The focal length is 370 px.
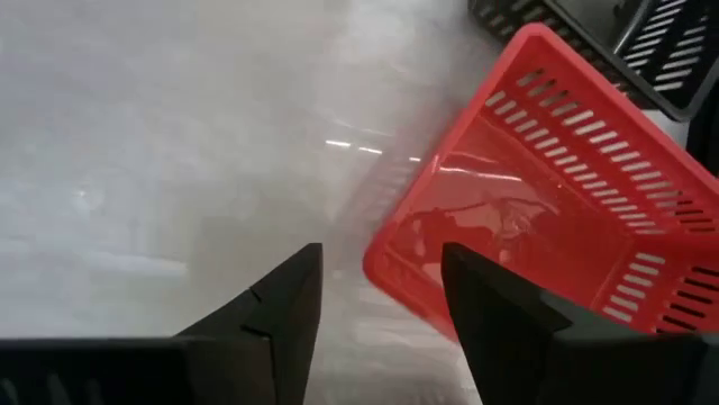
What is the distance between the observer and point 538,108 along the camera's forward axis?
0.169 metres

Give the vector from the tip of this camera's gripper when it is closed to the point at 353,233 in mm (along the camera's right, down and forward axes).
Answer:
(-13, -3, 75)

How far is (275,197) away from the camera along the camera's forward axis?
0.585ft

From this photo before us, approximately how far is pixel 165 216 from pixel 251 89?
0.237 feet

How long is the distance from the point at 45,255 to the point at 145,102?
0.082 m

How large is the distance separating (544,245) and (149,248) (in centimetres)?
20.2

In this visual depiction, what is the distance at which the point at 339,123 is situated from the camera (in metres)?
0.182

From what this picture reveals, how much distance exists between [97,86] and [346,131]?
116 mm

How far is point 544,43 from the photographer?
13.3 cm

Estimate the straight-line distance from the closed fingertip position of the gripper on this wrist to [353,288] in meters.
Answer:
0.080

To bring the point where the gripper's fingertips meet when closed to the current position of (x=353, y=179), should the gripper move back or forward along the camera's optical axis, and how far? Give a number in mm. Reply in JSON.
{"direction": "forward", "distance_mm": 74}

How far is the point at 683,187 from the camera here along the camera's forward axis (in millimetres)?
159

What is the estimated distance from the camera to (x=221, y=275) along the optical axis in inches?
6.90

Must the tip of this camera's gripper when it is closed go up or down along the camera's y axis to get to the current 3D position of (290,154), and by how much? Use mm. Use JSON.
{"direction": "up", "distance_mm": 42}

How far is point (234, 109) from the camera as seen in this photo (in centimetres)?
17.5

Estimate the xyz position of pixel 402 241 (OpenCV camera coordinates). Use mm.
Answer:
(23, 20, 188)

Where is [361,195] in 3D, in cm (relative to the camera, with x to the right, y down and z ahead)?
(0.1, -0.4, 18.4)

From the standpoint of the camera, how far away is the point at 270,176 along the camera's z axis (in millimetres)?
178

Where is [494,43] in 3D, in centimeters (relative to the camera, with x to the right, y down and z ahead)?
(7.2, -8.5, 19.4)

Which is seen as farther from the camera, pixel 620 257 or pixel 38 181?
pixel 620 257

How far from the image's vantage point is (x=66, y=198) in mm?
165

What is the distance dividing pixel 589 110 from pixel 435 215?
8.2 centimetres

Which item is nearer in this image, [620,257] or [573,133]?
[573,133]

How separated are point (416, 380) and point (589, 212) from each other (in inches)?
5.24

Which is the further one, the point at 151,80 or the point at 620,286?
the point at 620,286
